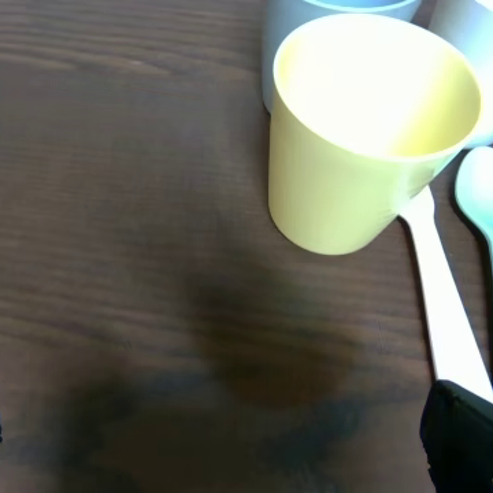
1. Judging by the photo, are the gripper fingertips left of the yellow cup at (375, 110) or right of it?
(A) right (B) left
B
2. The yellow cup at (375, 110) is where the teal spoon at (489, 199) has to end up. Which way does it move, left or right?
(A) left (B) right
A
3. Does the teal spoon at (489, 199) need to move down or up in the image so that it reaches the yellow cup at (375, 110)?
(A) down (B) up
B
